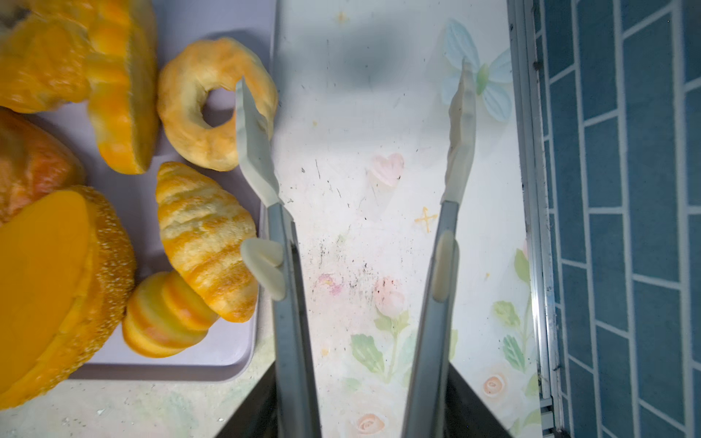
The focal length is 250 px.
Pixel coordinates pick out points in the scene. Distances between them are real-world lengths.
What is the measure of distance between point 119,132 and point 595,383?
556 mm

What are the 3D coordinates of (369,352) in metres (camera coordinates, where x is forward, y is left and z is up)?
(0.273, -0.014, -0.127)

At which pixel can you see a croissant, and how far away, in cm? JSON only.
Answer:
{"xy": [205, 234], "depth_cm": 19.1}

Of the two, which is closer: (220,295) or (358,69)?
(220,295)

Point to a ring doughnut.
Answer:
(197, 113)

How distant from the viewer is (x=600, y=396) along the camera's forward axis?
306 millimetres

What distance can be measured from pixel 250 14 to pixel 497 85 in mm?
266

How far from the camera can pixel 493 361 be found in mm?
294

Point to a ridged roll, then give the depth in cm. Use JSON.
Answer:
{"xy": [163, 322], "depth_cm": 19.9}

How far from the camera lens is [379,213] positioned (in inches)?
10.49

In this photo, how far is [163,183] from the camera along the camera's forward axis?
0.202 meters

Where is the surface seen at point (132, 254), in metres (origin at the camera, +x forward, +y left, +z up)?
(0.212, 0.193, -0.020)

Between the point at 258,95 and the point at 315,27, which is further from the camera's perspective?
the point at 315,27

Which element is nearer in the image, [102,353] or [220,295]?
[220,295]

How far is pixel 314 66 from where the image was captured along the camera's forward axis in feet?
0.820

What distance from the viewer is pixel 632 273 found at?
0.841 ft

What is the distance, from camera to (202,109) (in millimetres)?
228

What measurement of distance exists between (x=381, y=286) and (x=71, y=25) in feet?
1.081

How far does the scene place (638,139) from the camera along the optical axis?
23.6 centimetres

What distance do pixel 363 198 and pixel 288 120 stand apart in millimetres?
106
